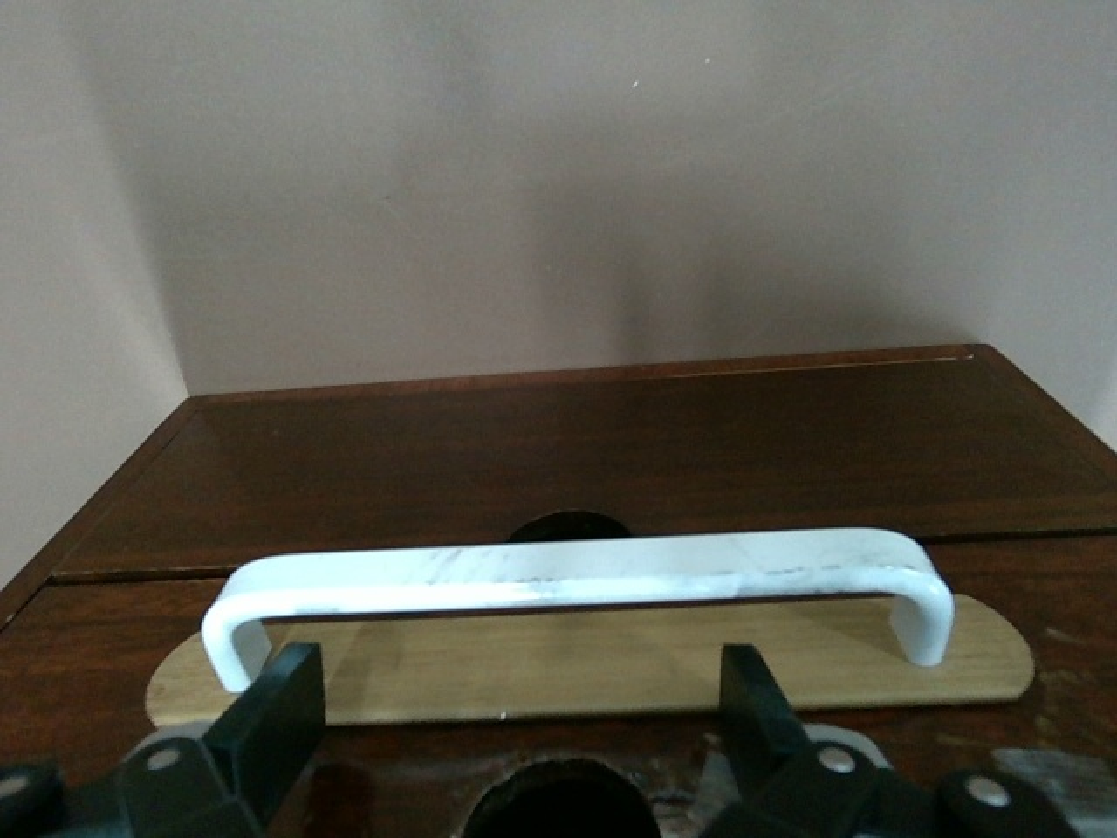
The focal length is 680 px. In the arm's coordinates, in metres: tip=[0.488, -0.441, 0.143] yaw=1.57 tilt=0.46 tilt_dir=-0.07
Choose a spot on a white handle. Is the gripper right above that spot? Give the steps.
White handle: at (796, 563)
Where the gripper would land: (539, 498)
Offset right in the picture ≈ 0.058 m
Offset up in the picture ≈ 0.045 m (measured parallel to the ground, though from here the point appears below the landing spot)
Picture right, in the arm's axes = (cos(yaw), sin(yaw)) = (cos(1.57), sin(1.57)) = (0.001, 1.000)
Picture up, in the arm's axes = (-sin(yaw), cos(yaw)) = (-1.000, 0.001)
Move = offset right × picture right + offset up × picture up = 0.058 × (0.001, 1.000) + 0.045 × (-1.000, 0.001) = (-0.045, 0.058) m
New position = tip + move = (0.488, -0.441) + (-0.045, 0.058) = (0.443, -0.383) m
Length of the move = √((-0.045)² + 0.058²) = 0.073 m
Lined up (within 0.02 m)? 0.073 ≥ 0.02, so no
